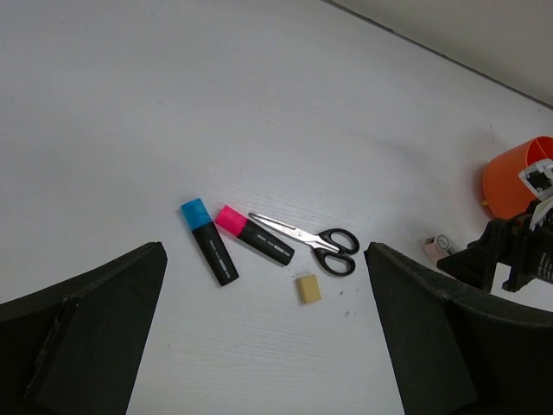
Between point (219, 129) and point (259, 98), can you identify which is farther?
point (259, 98)

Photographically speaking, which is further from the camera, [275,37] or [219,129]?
[275,37]

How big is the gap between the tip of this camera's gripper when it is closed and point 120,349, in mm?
67

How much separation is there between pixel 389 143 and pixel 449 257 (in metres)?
0.203

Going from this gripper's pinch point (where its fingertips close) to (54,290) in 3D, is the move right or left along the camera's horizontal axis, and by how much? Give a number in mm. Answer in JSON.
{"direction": "left", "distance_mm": 56}

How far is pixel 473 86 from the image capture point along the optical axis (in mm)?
670

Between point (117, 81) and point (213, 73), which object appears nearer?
point (117, 81)

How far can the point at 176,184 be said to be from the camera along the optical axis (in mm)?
405

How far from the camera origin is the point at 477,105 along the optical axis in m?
0.656

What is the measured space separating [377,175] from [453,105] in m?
0.255

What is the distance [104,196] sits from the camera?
0.372 metres

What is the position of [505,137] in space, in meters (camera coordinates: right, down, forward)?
(0.445, -0.149, 0.659)

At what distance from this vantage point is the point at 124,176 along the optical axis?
386 millimetres

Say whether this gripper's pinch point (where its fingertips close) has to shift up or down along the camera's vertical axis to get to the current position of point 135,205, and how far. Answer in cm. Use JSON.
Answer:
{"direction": "up", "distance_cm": 2.4}

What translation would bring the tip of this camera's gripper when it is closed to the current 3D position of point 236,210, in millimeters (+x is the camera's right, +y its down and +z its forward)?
(-47, -19, 273)

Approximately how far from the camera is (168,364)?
0.350m

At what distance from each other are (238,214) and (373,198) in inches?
8.49

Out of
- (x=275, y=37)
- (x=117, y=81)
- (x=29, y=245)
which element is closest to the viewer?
(x=29, y=245)

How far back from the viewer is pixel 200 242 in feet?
1.262

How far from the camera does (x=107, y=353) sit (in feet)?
0.328

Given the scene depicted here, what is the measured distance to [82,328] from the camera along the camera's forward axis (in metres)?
0.087

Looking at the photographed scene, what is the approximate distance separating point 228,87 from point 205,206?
17.6 centimetres

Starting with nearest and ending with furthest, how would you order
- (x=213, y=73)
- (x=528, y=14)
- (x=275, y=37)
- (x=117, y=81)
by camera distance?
(x=117, y=81) < (x=213, y=73) < (x=275, y=37) < (x=528, y=14)

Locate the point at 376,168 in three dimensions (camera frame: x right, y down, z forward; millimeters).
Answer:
(150, -68, 520)

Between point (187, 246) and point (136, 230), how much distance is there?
0.058m

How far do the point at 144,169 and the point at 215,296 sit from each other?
0.560ft

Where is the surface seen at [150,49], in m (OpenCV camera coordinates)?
(-0.169, -0.214, 0.441)
